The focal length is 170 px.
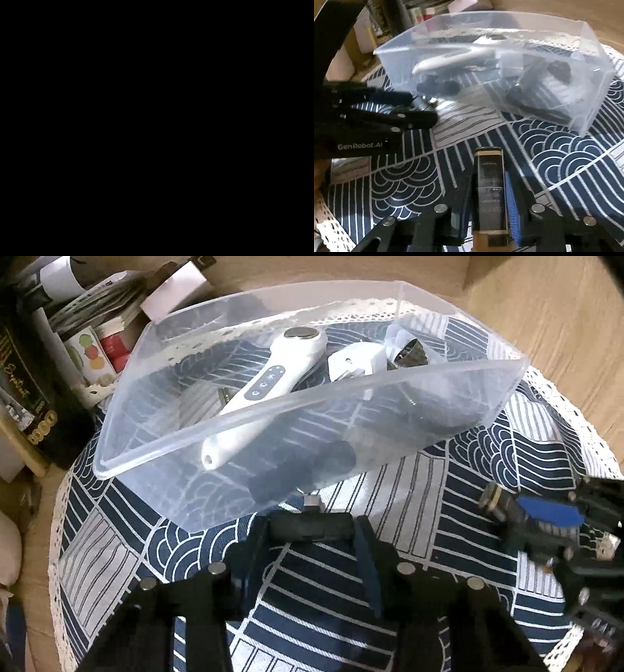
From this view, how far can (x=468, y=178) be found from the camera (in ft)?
0.351

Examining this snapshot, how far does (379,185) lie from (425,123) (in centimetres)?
7.7

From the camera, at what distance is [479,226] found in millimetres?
94

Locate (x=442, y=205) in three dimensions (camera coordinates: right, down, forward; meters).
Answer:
(-0.014, 0.040, 0.080)

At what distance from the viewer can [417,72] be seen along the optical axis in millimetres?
178

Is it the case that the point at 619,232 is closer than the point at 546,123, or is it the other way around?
the point at 619,232

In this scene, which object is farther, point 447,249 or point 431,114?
point 431,114

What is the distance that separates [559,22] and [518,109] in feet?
0.534

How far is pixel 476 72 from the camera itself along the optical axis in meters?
0.146

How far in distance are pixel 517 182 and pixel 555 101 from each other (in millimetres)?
78

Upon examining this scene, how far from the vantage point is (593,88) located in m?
0.101

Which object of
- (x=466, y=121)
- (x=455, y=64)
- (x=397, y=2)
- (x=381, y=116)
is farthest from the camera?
(x=397, y=2)

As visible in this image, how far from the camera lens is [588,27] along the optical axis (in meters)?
0.148

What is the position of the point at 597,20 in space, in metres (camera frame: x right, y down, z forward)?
(0.244, -0.218, 0.217)

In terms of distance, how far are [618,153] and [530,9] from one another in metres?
0.329

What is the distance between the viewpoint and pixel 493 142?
0.490ft

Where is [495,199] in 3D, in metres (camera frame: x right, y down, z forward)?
(0.017, 0.048, 0.103)

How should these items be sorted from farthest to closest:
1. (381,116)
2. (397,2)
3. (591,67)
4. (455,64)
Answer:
(397,2) → (455,64) → (381,116) → (591,67)

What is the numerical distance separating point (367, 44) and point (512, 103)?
0.464 m

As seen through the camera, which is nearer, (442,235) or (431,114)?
(442,235)

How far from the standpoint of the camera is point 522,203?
7.9cm

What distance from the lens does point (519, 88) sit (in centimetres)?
13.8

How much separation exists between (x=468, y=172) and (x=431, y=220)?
50mm
